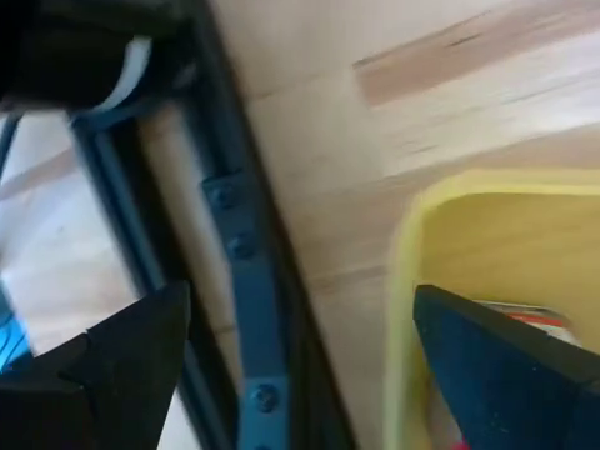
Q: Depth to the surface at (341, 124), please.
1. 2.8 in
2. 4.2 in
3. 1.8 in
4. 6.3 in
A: 4.
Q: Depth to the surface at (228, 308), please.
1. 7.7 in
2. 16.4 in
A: 1.
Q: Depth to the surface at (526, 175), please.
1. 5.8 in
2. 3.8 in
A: 1.
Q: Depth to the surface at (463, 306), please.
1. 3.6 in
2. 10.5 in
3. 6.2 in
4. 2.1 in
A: 1.
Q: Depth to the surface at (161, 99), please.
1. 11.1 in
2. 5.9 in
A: 2.
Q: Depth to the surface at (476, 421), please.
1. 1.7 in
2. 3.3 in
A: 2.
